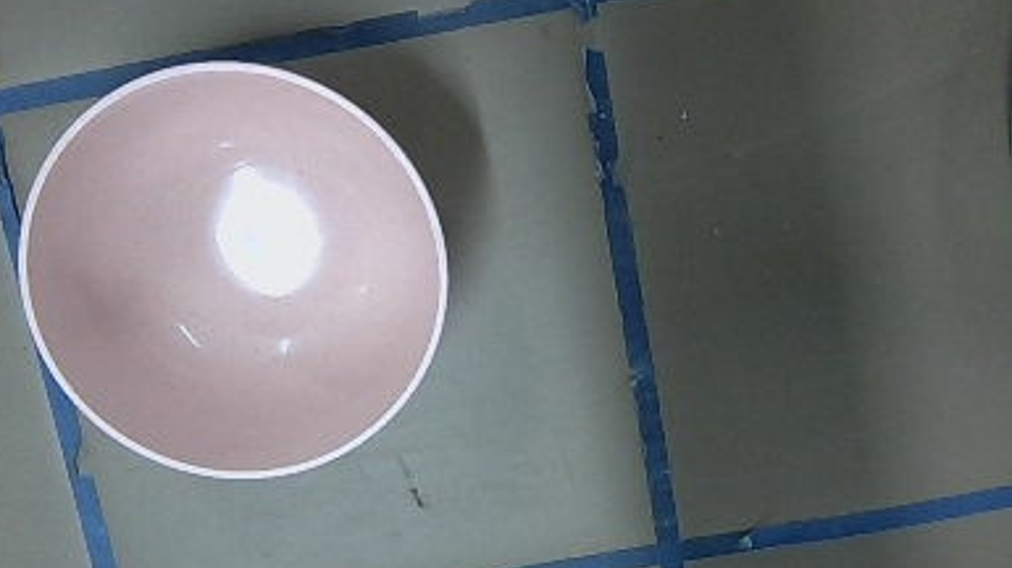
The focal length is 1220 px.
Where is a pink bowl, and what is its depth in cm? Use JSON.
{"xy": [232, 248], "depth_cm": 48.2}
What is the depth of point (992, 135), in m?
0.48
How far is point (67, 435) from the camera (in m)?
0.51
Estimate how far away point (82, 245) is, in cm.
44.6
